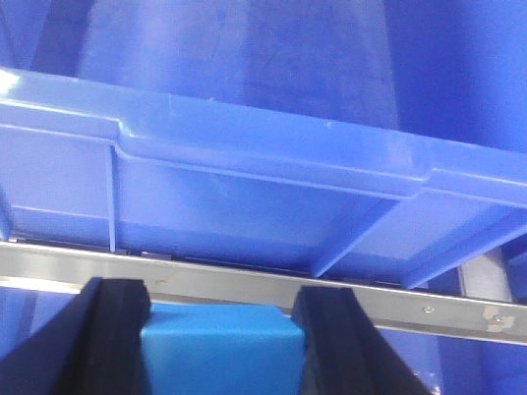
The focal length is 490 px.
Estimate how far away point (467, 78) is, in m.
0.338
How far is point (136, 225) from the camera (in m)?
0.283
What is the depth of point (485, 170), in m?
0.194
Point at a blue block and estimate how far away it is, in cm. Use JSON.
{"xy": [224, 364], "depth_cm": 9.9}
